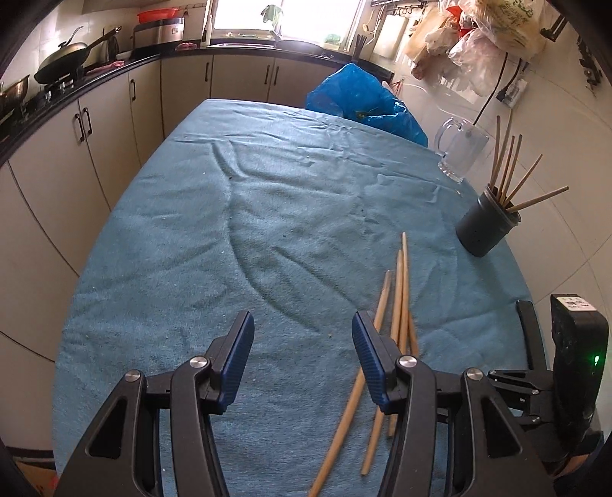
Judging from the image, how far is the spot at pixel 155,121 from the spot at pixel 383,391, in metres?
1.702 m.
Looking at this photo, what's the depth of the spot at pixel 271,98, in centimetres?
118.7 cm.
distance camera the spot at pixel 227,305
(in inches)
7.1 in.
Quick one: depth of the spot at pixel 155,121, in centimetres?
111.0 cm.
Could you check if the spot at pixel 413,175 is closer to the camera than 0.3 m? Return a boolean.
False
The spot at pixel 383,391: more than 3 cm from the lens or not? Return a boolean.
True
